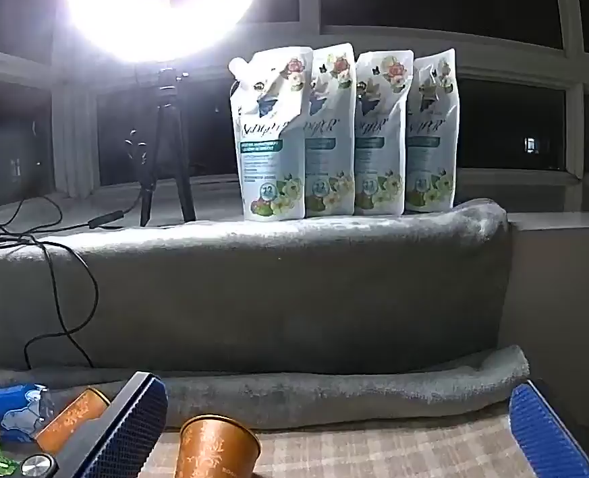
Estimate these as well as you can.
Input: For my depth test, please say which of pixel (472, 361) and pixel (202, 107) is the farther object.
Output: pixel (202, 107)
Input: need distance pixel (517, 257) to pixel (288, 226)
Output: around 10.3 inches
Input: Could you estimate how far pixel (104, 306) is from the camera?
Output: around 16.7 inches
